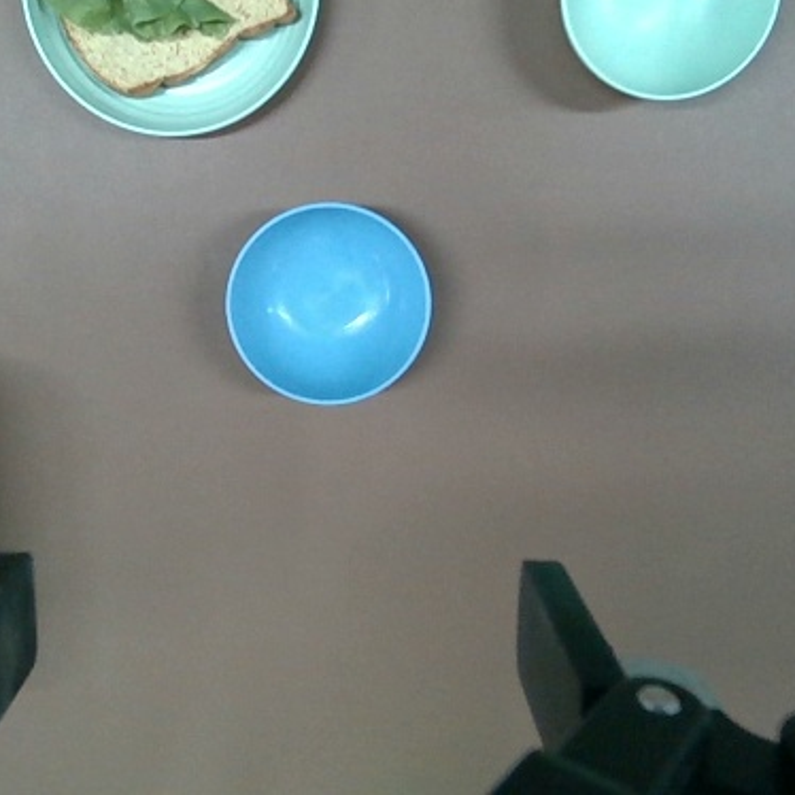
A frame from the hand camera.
The in-plane displacement between the gripper axis and the blue bowl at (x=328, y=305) amounts to 0.8 centimeters right and 1.7 centimeters up.
